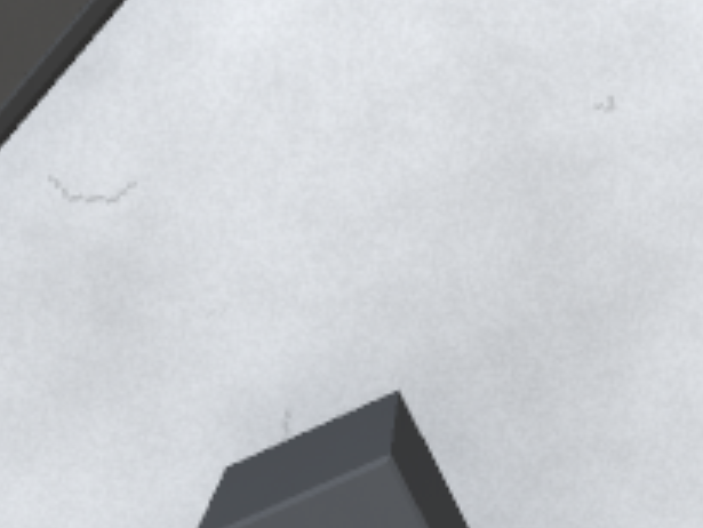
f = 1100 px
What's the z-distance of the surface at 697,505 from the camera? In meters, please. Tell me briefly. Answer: It's roughly 0.154m from the lens.
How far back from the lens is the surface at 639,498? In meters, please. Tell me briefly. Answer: The depth is 0.154m.
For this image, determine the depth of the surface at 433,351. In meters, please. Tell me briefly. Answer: About 0.152m from the camera.
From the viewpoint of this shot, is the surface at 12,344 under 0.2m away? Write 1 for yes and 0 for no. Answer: 1
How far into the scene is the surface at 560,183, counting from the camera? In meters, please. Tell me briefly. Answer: The camera is 0.144m from the surface at 560,183.
